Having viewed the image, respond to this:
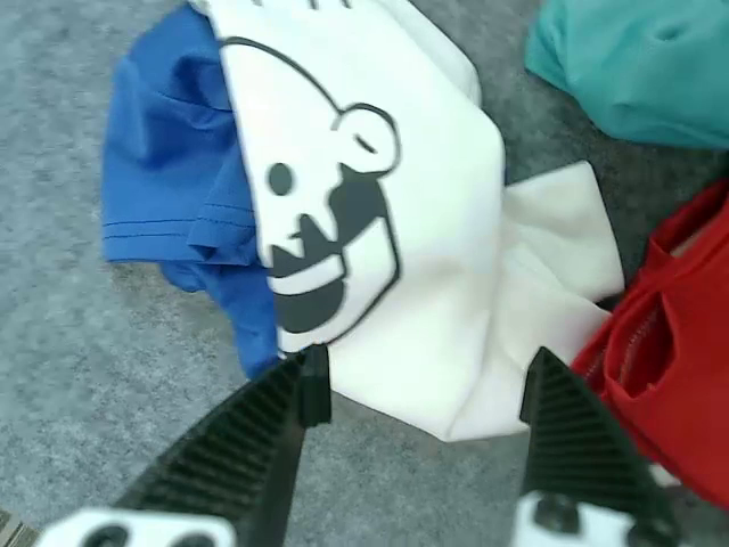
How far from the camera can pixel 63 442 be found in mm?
264

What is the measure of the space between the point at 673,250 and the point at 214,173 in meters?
0.217

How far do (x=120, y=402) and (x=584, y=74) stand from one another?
10.44 inches

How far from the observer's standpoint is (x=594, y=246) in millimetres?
239

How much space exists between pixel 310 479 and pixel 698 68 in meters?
0.249

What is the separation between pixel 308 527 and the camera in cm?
26.8

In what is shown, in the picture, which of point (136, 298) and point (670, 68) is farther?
point (136, 298)

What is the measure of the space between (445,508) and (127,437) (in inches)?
6.60

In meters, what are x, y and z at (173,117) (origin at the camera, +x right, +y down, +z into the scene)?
(-0.076, -0.063, 0.207)

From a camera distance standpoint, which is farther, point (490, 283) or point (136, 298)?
point (136, 298)

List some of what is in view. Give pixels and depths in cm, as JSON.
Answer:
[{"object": "bottom shirt", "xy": [161, 171], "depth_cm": 23.4}]

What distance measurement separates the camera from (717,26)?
19.3 cm

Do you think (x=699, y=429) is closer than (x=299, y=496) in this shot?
Yes

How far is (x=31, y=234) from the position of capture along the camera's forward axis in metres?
0.255

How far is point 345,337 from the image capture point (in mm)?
209

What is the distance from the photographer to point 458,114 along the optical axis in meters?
0.197

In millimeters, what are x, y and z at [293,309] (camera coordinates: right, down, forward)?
(-26, 12, 191)

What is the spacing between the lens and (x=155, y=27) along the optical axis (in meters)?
0.212
